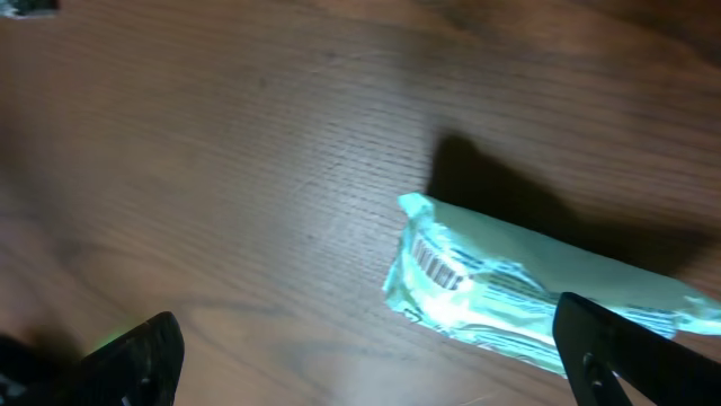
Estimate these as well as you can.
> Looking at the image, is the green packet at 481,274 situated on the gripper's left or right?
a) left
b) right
b) right
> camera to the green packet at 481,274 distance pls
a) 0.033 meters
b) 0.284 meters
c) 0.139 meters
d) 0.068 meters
c) 0.139 meters
